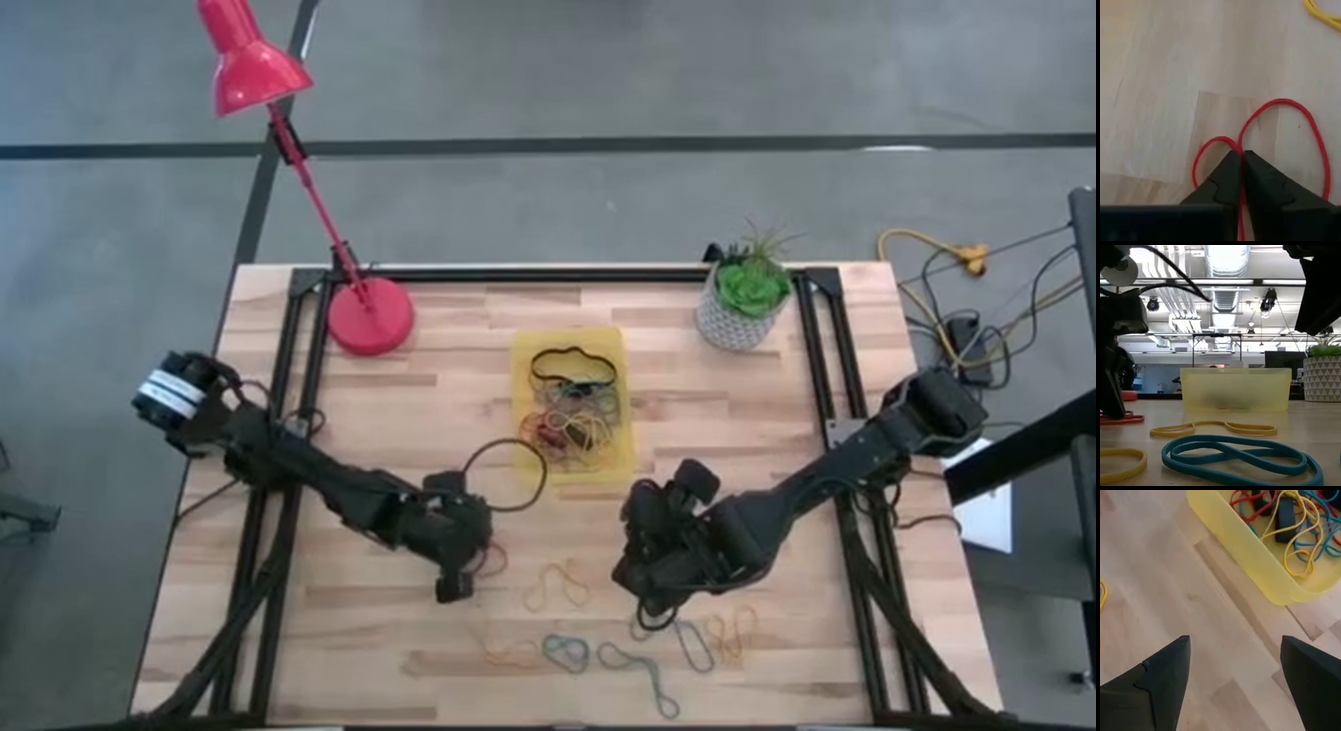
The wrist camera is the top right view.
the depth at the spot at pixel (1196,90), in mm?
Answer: 103
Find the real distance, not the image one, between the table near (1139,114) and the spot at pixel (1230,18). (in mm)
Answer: 65
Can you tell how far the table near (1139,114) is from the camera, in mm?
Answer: 100
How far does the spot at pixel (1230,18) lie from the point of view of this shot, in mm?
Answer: 110
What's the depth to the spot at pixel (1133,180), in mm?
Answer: 95
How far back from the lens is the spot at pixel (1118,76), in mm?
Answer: 102
